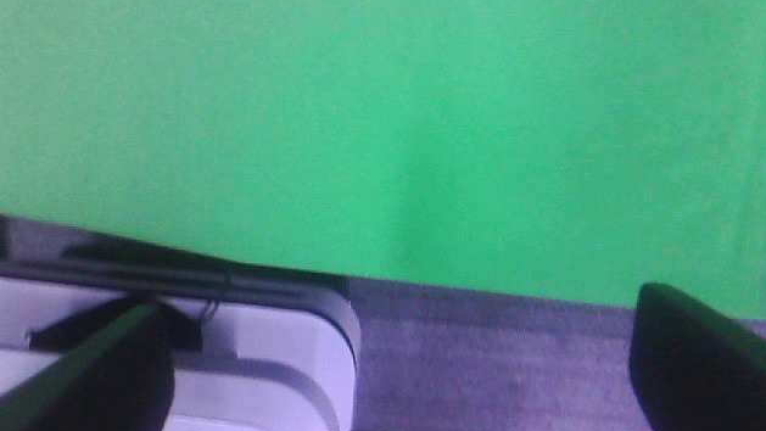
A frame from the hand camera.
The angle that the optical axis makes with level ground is 80°.
